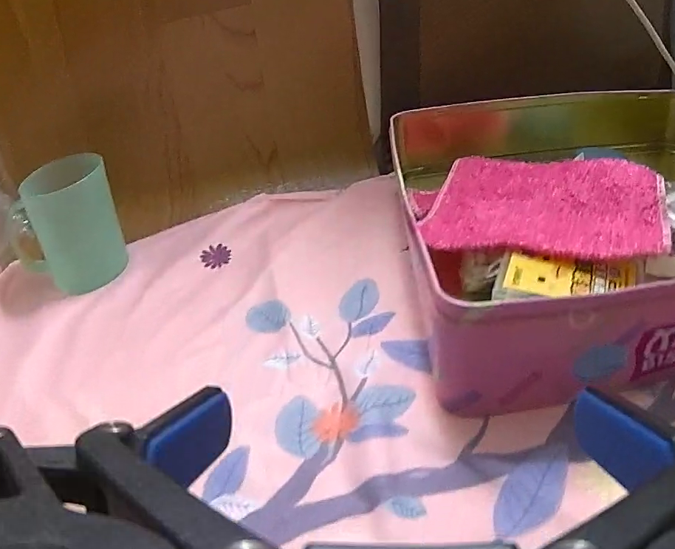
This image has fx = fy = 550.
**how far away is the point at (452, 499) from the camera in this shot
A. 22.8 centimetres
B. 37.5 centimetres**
A.

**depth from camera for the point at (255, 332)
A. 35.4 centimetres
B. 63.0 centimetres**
A.

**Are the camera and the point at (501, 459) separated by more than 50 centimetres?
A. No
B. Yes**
A.

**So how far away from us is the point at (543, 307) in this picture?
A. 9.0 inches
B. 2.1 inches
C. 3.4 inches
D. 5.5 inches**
A.

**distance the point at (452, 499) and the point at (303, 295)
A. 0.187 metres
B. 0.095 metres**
A.

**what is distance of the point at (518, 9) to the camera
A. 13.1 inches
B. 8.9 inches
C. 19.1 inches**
C.

